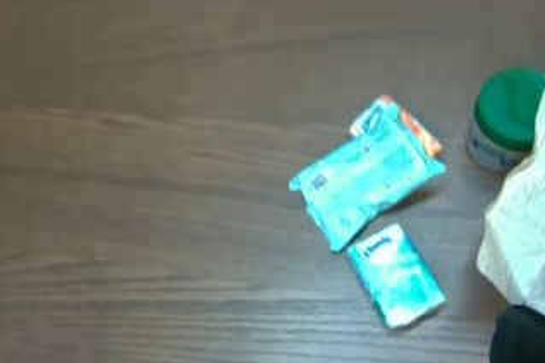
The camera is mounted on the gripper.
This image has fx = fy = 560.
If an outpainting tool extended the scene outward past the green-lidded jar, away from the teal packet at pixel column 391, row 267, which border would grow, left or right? Right.
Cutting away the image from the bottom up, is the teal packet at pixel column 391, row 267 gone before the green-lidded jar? Yes.
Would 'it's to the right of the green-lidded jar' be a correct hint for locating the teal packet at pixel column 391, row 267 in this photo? No.
